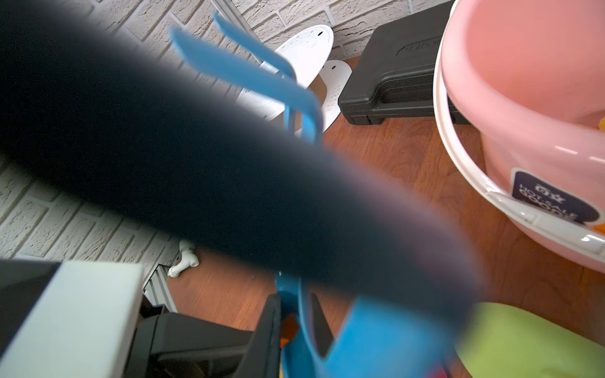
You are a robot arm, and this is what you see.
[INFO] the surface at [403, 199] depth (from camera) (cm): 29.1
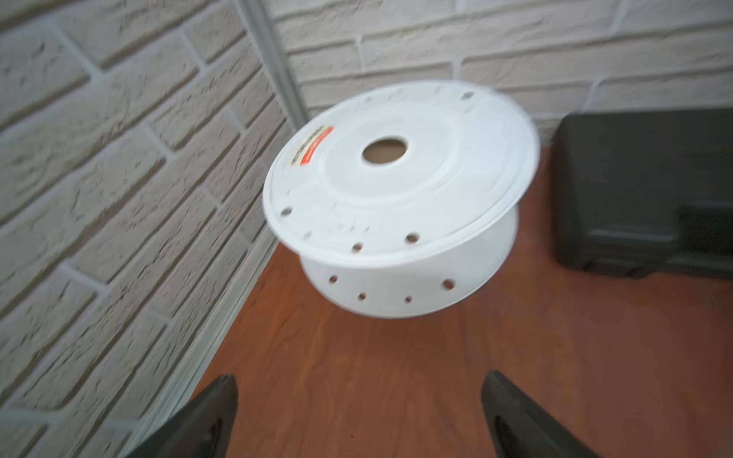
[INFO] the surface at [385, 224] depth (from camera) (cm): 24.5
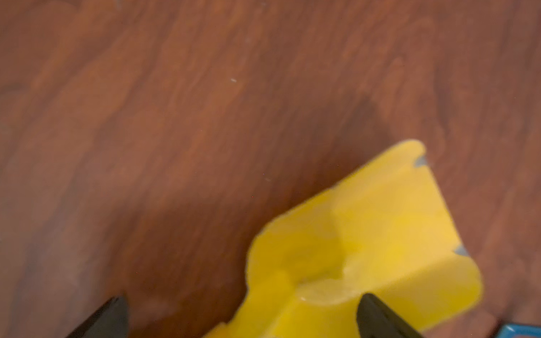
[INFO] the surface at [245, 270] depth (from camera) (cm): 10.3
